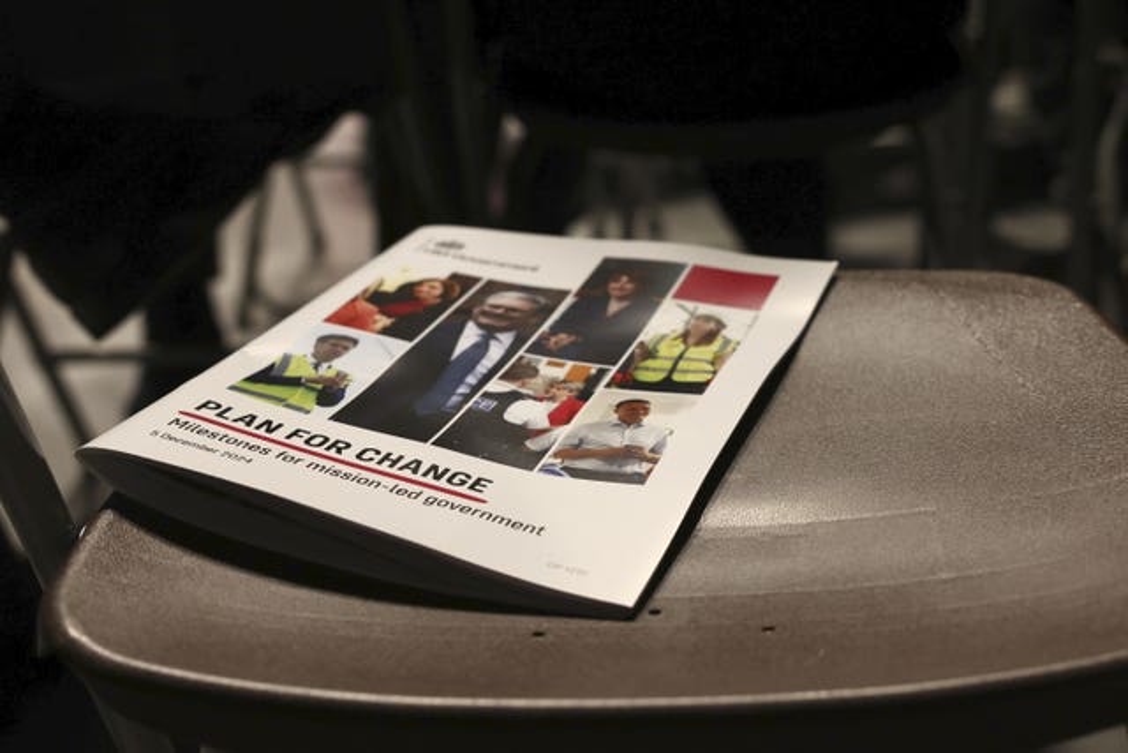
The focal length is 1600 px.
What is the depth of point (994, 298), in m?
0.690
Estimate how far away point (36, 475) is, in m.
0.634
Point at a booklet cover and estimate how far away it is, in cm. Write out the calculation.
Pixel: (476, 411)
Edge pixels: (111, 485), (794, 342)
Size in the image = √((794 − 111)² + (485 − 342)²) = 698 px
Real size ≈ 26.5 cm
Distance from the camera = focal length × real size ÷ size in the image = 1600 × 26.5 ÷ 698 = 60.7 cm
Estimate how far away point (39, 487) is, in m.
0.635
